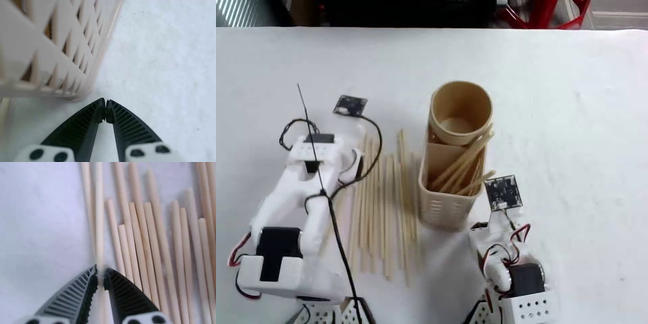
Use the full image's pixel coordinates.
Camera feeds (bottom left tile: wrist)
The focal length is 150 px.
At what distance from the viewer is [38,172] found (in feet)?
0.378

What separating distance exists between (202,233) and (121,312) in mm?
86

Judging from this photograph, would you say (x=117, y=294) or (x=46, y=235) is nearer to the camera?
(x=117, y=294)

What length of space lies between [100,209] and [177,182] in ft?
0.197

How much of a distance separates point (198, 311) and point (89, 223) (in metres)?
0.125

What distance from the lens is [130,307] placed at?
0.086 m

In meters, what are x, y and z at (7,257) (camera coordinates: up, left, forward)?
(-0.012, 0.087, 0.133)

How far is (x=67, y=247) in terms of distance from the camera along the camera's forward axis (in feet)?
0.421

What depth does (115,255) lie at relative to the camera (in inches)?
5.05

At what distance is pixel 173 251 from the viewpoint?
125mm

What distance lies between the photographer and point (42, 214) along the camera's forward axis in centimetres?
12.3

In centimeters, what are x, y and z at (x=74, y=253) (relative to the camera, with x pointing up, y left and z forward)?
(-0.9, 2.9, 13.0)

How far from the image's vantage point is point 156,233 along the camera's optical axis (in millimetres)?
122

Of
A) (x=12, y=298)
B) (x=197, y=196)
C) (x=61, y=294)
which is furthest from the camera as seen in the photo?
(x=12, y=298)

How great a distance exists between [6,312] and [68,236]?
3.93 inches

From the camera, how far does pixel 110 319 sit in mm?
139

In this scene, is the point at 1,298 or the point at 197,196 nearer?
the point at 197,196
